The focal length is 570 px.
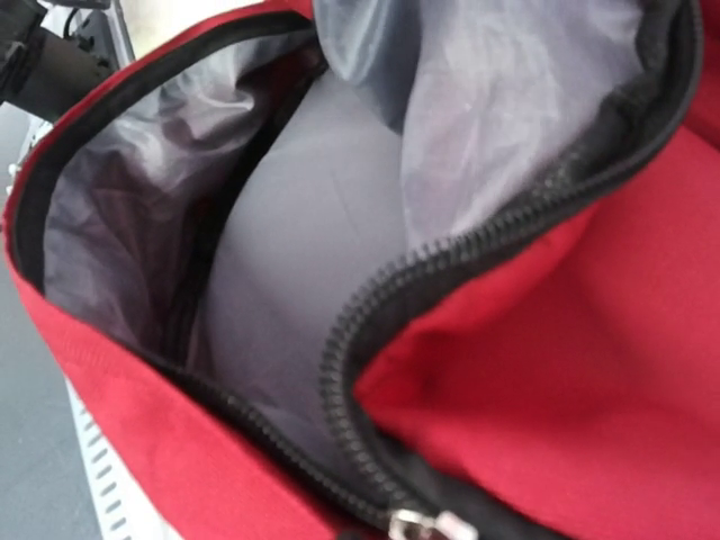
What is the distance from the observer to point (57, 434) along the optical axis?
0.345 meters

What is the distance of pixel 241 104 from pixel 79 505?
26.3cm

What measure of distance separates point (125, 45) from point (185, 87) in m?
0.275

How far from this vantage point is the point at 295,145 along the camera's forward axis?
0.228 meters

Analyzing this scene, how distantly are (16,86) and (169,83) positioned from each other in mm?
231

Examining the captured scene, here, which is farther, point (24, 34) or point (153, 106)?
point (24, 34)

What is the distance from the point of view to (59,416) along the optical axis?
34.8 centimetres

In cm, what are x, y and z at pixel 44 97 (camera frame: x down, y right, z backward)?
(-12.7, -22.8, -38.1)

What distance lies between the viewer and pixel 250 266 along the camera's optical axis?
0.716 ft

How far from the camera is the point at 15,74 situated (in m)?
0.347

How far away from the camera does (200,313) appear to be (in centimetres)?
22.6

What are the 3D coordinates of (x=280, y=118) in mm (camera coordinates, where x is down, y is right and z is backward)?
(-64, -31, -237)

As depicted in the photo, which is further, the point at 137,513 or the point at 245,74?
the point at 137,513

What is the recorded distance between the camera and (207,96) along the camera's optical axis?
0.704ft

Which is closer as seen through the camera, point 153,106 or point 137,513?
point 153,106

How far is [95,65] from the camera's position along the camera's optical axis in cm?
40.7

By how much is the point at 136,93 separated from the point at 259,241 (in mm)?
72

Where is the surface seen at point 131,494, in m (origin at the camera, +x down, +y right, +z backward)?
(0.125, -0.125, -0.296)

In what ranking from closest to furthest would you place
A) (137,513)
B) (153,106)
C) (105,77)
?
(153,106) < (137,513) < (105,77)

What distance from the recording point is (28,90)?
37.0cm

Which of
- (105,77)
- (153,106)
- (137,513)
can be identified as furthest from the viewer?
(105,77)
